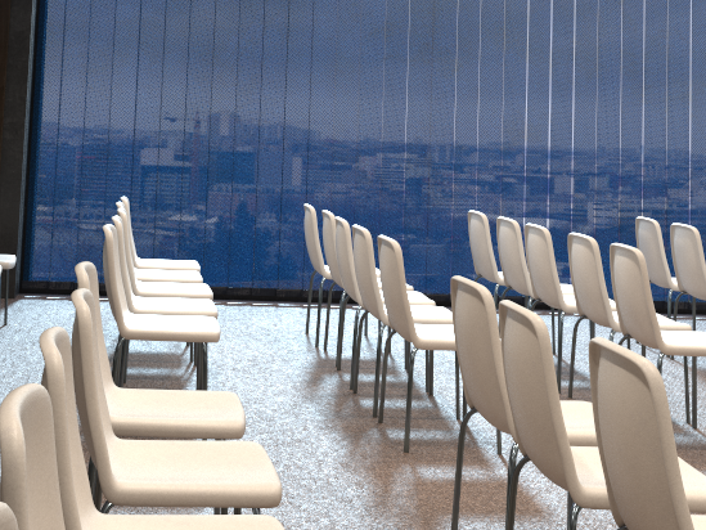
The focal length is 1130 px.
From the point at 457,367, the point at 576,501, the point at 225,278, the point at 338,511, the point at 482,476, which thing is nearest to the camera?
the point at 576,501

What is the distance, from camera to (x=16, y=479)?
1622 millimetres

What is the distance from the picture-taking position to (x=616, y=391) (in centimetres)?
261

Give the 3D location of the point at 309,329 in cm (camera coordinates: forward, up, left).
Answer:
(820, -45, 31)

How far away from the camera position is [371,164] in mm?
9439

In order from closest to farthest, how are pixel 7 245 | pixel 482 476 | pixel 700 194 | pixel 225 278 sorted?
pixel 482 476 < pixel 7 245 < pixel 225 278 < pixel 700 194

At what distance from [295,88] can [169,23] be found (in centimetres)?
117

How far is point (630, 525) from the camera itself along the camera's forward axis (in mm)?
2700

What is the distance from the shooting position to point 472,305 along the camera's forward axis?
369 cm

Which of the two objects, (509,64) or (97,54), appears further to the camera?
(509,64)

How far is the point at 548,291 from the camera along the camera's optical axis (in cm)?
667

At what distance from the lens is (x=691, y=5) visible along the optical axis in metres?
9.95

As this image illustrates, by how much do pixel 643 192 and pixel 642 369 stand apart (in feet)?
25.1

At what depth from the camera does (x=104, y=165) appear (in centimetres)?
907

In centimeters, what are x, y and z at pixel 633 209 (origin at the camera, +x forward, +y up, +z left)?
(989, 49, -236)

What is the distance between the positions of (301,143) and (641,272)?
173 inches

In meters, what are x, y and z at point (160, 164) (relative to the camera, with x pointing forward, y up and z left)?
(9.11, 0.80, 1.56)

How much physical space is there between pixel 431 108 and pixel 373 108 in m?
0.49

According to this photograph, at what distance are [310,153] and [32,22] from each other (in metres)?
2.51

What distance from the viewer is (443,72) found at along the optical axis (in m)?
9.46

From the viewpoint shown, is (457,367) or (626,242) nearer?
(457,367)

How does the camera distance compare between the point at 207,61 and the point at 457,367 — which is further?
the point at 207,61

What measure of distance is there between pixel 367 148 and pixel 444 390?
11.1 feet
